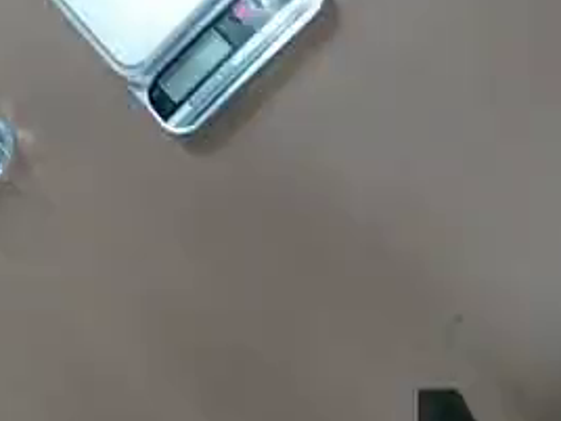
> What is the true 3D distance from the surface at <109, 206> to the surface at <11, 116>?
roughly 11.7 cm
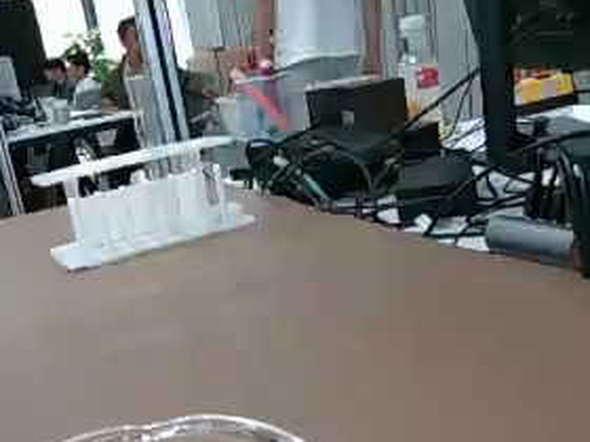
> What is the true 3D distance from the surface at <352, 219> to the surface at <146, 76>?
roughly 58.9 cm
